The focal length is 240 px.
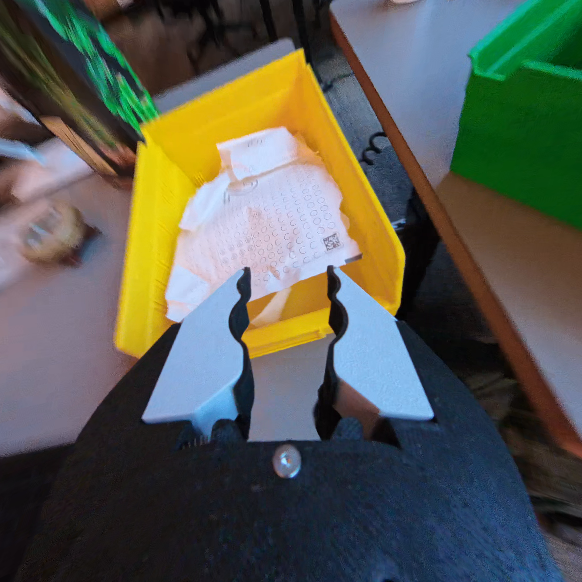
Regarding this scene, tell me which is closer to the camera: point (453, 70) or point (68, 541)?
point (68, 541)

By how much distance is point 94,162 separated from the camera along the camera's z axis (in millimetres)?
411

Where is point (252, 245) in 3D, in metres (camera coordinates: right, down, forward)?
(-0.033, -0.040, 0.214)

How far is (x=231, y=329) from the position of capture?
0.091 m

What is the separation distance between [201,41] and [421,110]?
8.995ft

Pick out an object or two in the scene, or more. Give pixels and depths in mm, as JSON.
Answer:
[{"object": "green bin", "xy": [529, 132], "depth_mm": 175}]

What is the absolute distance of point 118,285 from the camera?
35.5 centimetres

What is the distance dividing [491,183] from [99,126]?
1.508 feet

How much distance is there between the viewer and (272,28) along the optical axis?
148.4 cm

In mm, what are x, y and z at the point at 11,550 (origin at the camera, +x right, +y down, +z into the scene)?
(-259, 241, 226)

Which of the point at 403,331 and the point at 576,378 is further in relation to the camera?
the point at 576,378

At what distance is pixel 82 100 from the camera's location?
0.940 feet

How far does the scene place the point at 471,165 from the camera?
0.230 metres

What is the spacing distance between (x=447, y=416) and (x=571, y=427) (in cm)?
17.9

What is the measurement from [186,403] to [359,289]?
0.082 meters

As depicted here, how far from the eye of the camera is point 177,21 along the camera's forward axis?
9.297ft

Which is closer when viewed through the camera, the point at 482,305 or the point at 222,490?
the point at 222,490

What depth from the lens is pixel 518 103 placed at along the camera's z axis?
16.8cm
